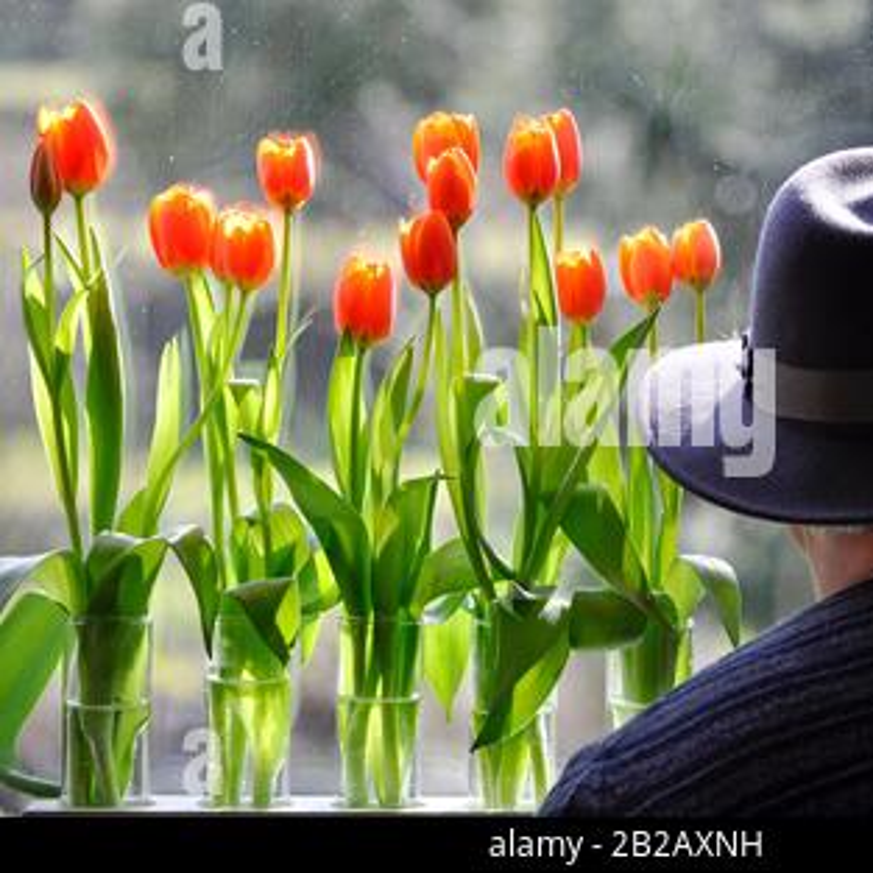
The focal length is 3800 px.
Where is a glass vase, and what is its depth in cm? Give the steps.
Pixel: (517, 751)
Endpoints: (483, 620), (522, 810)
Size in the image = sqrt((522 - 483)**2 + (810 - 620)**2) = 194 px
True size ~ 12.0 cm
Distance = focal length * true size / size in the image = 3800 * 12.0 / 194 = 235.1 cm
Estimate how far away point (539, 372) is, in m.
2.354
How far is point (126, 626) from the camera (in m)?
2.319
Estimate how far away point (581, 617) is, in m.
2.340
